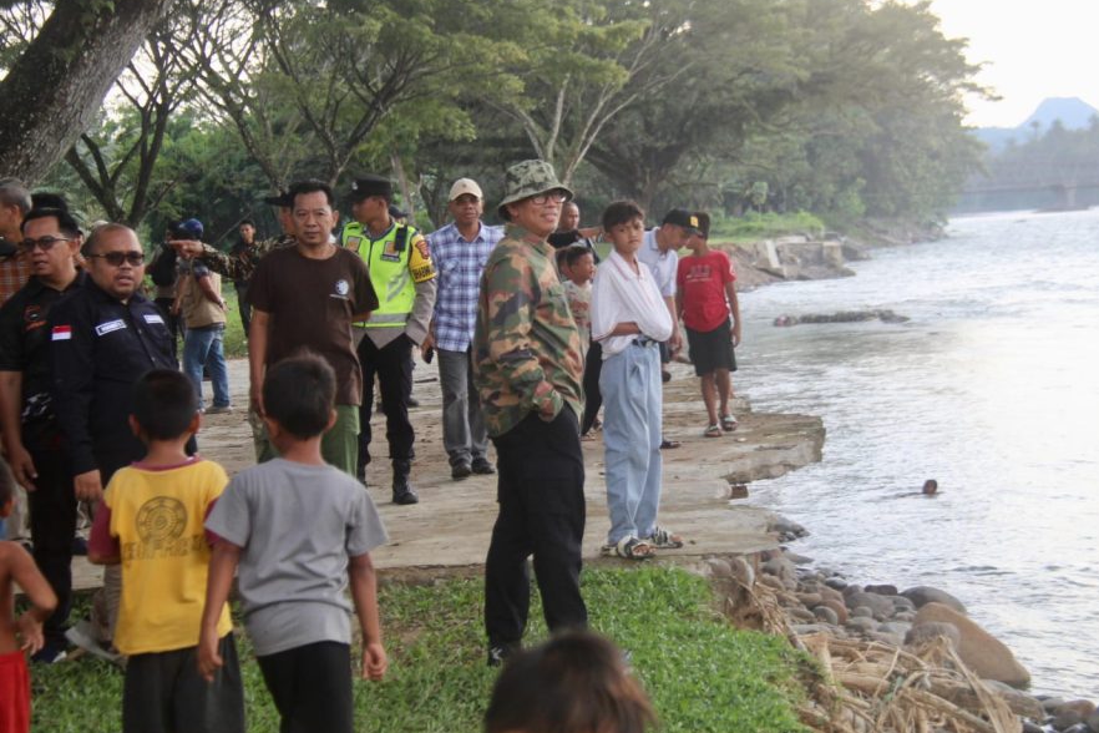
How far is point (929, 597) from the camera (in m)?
8.445
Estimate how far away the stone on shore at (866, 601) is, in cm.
826.6
